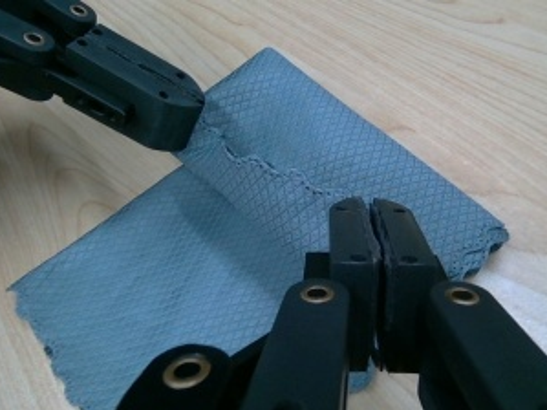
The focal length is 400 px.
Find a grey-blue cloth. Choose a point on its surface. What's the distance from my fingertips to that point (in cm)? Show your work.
Where the fingertips would meet: pixel (365, 250), depth ≈ 11.2 cm
Grey-blue cloth: pixel (176, 277), depth ≈ 15.1 cm
Forward = object depth − fingertip depth = 15.1 − 11.2 = 3.9 cm
Right of the fingertips ≈ -6.9 cm
Down from the fingertips ≈ 1.3 cm
Total distance = √(forward² + right² + down²) = √(3.9² + (-6.9)² + 1.3²) = 8.0 cm
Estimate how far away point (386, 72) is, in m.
0.204
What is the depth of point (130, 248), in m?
0.159
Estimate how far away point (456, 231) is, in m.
0.121
